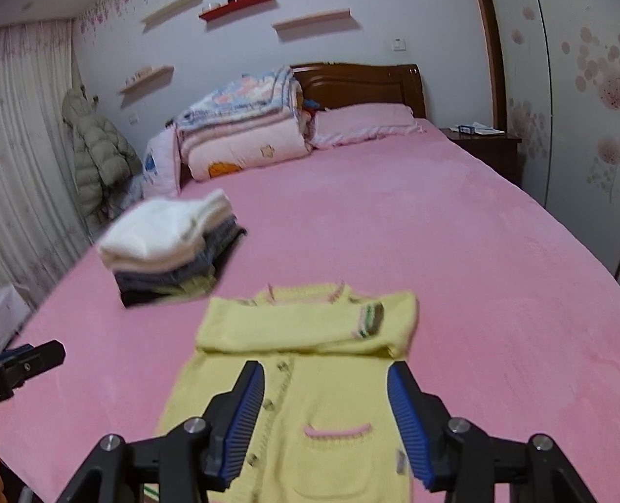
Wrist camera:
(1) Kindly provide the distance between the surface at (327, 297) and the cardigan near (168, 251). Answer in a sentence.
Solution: From the surface at (327, 297) to the cardigan near (168, 251) it is 32.5 cm.
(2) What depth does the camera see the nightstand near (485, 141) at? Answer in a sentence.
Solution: The camera sees the nightstand near (485, 141) at a depth of 143.5 cm.
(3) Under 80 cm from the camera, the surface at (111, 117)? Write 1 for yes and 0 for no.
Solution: 0
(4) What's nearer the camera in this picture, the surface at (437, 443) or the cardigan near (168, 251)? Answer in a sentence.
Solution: In the comparison between the surface at (437, 443) and the cardigan near (168, 251), the closer to the camera is the surface at (437, 443).
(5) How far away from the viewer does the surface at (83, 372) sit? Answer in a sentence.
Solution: In camera coordinates, the surface at (83, 372) has a depth of 44.0 cm.
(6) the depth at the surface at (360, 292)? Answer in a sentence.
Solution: Relative to the camera, the surface at (360, 292) sits at a depth of 47.8 cm.
